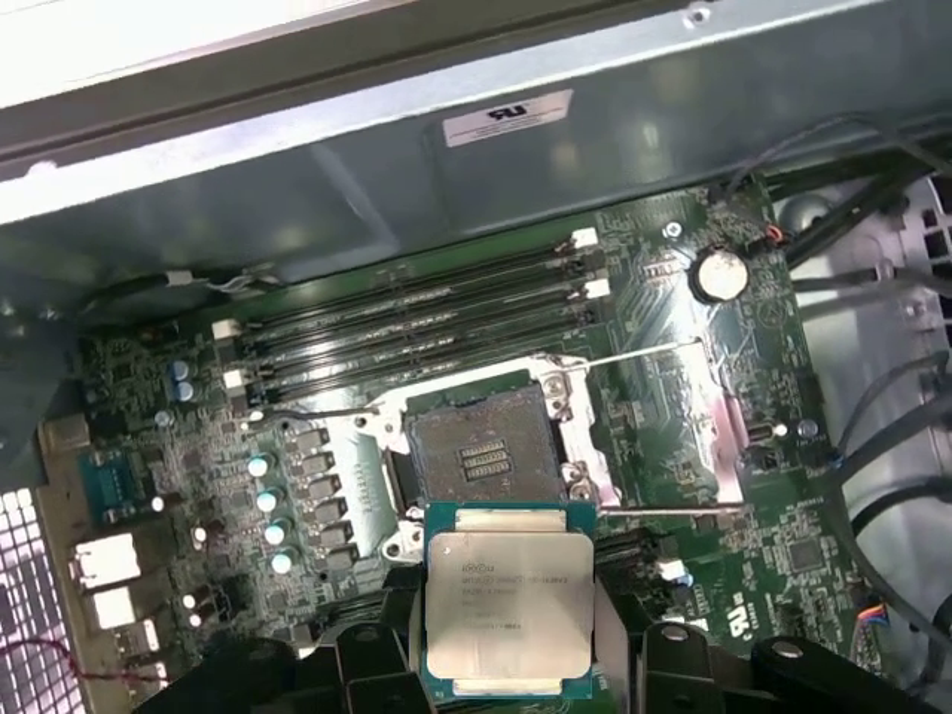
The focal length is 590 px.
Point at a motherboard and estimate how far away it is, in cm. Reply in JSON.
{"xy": [774, 493], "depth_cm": 25.0}
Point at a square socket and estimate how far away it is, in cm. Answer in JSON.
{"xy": [476, 454], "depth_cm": 24.8}
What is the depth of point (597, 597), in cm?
14.2
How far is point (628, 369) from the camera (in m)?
0.250
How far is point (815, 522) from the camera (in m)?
0.249
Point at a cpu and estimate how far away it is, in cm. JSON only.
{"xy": [509, 597], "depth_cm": 14.7}
